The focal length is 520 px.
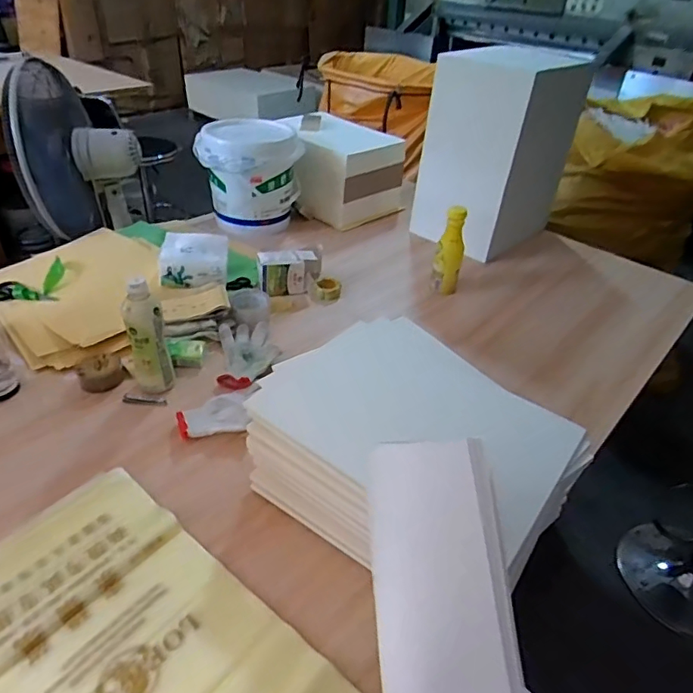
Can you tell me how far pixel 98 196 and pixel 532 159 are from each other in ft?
3.827

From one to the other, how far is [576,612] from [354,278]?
1.122 meters

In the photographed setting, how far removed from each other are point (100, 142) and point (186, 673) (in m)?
1.173

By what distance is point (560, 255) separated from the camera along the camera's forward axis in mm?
1397

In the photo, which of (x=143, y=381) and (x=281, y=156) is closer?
(x=143, y=381)

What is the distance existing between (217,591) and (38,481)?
34.8 centimetres

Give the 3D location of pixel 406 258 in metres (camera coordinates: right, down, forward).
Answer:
(0.159, -0.232, 1.372)

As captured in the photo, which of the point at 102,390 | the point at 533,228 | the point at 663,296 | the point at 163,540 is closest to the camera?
the point at 163,540

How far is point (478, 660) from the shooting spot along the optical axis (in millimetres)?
420

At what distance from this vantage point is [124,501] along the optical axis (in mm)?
722

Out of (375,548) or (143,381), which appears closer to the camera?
(375,548)

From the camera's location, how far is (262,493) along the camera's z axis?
2.458ft

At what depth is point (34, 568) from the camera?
0.642 meters

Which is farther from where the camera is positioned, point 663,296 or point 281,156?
point 281,156

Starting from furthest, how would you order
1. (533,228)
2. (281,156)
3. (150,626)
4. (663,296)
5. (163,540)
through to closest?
(533,228) > (281,156) > (663,296) > (163,540) > (150,626)

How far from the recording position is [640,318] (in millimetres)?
1054

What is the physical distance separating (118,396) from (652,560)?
1.565m

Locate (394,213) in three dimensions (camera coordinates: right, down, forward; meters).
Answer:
(0.145, -0.401, 1.572)

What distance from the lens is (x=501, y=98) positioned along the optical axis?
112.9cm

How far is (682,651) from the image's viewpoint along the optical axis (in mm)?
1391

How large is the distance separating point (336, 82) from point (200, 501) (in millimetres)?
1906

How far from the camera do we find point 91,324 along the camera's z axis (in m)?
0.991

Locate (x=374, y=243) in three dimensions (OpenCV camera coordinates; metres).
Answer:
(0.078, -0.280, 1.424)
